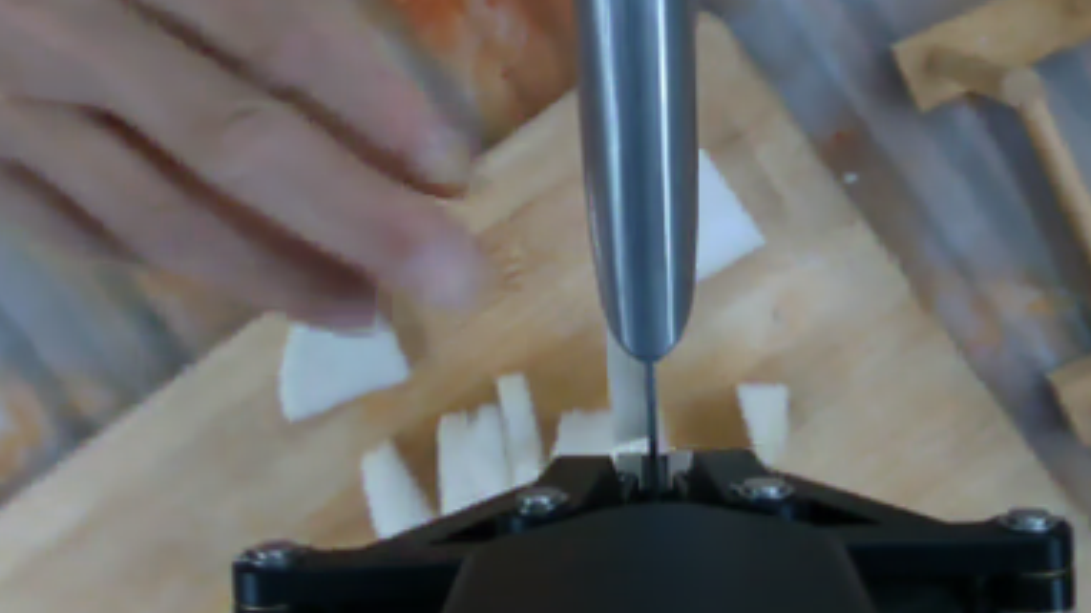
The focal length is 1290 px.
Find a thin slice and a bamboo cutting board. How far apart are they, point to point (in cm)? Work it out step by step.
Thin slice: at (345, 368), depth ≈ 38.6 cm
Bamboo cutting board: at (204, 476), depth ≈ 39.8 cm
Offset across the image ≈ 5.8 cm
Depth offset = 39.8 − 38.6 = 1.2 cm
Total distance = √(offset across the image² + depth offset²) = √(5.8² + 1.2²) = 5.9 cm
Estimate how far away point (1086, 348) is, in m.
0.400
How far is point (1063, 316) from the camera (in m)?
0.400
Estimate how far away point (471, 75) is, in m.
0.400
